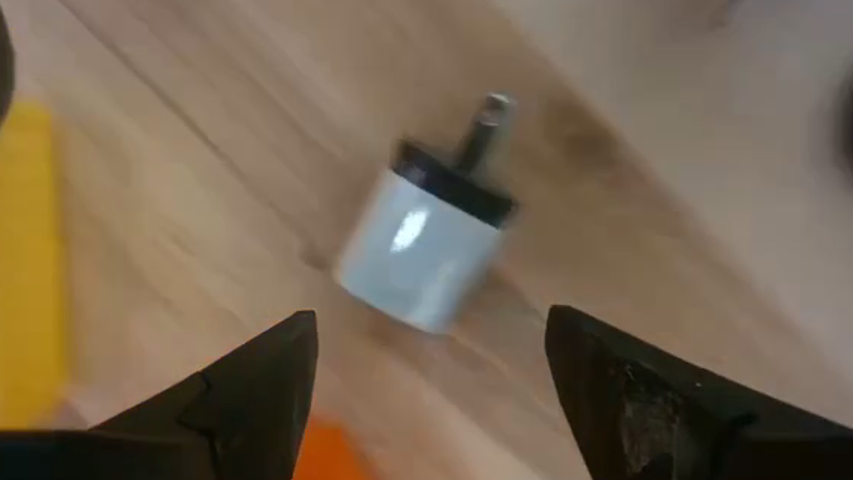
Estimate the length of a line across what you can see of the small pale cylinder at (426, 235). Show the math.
Physical size ≈ 6.0 cm
Endpoints: (388, 313), (497, 94)
Size in pixels = √((497 - 388)² + (313 - 94)²) = 245 px
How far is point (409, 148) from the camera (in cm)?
9.8
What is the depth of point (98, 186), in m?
0.142
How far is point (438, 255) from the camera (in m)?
0.102
